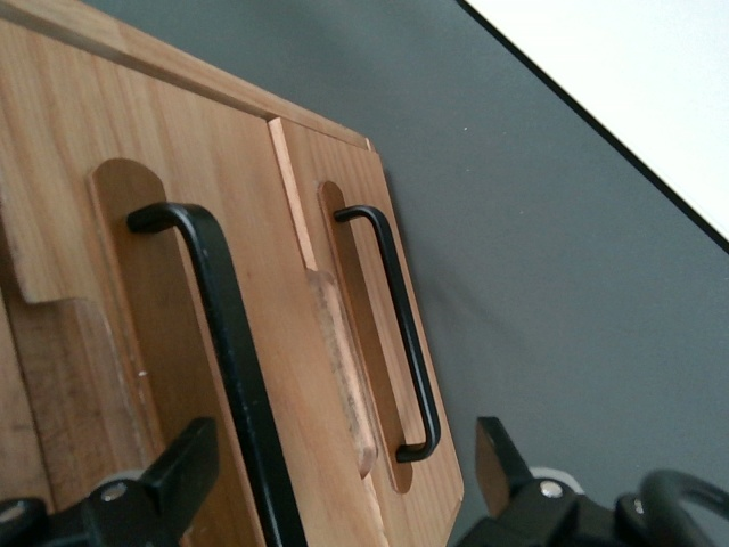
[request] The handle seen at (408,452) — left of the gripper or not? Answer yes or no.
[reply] No
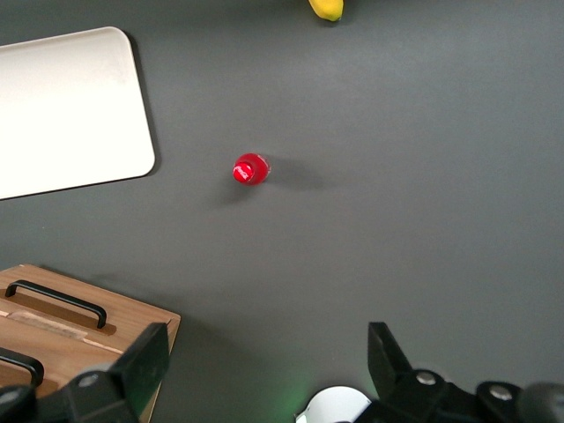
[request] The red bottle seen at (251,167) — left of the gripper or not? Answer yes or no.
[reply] Yes
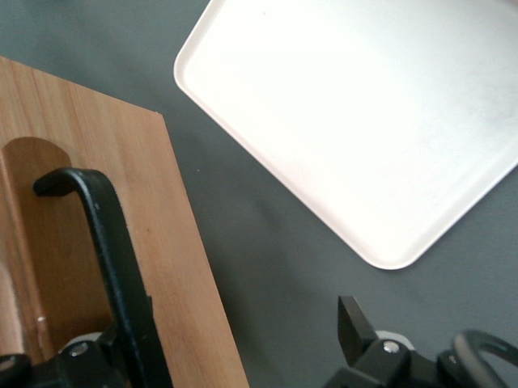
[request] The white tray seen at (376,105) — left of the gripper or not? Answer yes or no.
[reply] No
